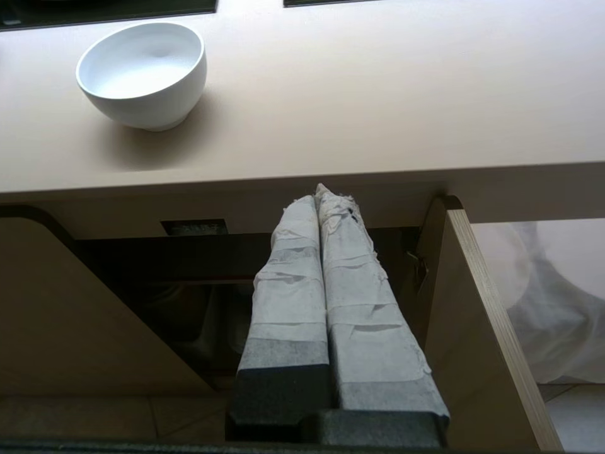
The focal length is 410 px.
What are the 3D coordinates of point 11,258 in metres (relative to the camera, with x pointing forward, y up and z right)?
(0.456, -0.037, -0.340)

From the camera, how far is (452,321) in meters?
0.393

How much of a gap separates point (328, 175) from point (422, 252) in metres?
0.164

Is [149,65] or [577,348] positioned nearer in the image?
[149,65]

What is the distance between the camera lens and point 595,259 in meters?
0.745

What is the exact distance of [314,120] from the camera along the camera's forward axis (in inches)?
15.19

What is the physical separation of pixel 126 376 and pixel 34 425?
0.463 m

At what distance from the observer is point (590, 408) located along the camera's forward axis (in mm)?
1122

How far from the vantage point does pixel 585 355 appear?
80.6 centimetres

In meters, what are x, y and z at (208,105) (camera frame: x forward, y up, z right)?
(0.405, 0.122, -0.095)

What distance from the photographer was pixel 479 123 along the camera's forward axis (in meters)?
0.371

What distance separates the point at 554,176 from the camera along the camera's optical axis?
0.358 m

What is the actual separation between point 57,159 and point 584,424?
1362 millimetres

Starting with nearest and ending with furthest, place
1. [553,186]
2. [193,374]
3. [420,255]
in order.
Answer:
[553,186] < [420,255] < [193,374]

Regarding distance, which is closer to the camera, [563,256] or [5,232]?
[5,232]

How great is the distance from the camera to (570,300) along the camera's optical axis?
0.720 metres

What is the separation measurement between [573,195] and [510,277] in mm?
399

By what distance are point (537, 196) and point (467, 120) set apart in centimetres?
9.8

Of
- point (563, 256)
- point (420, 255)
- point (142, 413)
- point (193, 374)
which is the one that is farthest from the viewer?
point (142, 413)

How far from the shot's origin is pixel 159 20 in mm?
511

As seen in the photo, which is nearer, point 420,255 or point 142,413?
point 420,255

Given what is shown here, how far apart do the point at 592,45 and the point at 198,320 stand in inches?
33.98

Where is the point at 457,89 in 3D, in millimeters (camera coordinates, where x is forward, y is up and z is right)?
(397, 132, 149)
